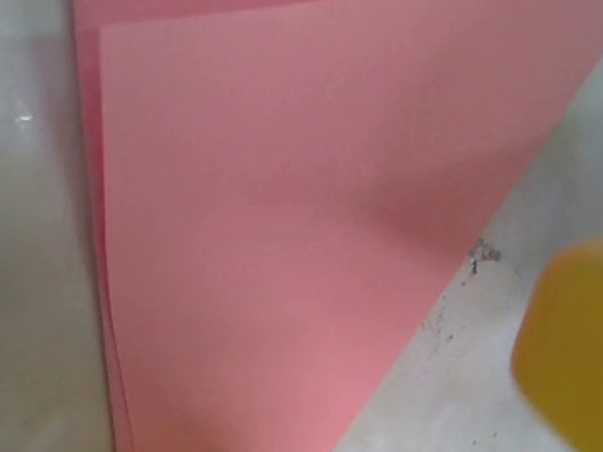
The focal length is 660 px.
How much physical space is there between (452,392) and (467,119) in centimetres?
4.8

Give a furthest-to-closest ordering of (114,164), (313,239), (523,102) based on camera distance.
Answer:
(523,102) > (313,239) > (114,164)

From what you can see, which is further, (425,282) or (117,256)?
(425,282)

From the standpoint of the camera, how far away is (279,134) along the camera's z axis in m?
0.09

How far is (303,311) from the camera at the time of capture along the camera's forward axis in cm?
9.3

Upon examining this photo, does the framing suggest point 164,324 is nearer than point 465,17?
Yes

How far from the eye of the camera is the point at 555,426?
0.06 m

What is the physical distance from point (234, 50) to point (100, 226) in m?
0.03

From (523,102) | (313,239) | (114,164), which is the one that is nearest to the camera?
(114,164)

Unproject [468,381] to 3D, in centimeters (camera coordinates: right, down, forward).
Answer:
(3.1, 2.9, 12.2)

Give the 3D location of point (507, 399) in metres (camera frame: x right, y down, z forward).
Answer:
(0.041, 0.035, 0.131)

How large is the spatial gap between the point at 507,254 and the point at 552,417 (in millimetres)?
61

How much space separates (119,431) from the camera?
7.6cm

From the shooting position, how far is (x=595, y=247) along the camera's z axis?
0.209 ft

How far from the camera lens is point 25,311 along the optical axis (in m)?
0.07

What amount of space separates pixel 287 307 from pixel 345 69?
0.108ft

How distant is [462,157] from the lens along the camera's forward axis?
11.0 cm

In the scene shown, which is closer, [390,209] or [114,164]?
[114,164]

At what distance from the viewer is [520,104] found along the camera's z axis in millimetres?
118

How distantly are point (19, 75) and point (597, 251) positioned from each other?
0.06m

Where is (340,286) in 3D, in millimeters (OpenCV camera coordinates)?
(6, 9, 97)

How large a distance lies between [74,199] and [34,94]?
1.1 centimetres

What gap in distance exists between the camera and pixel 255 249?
85 mm
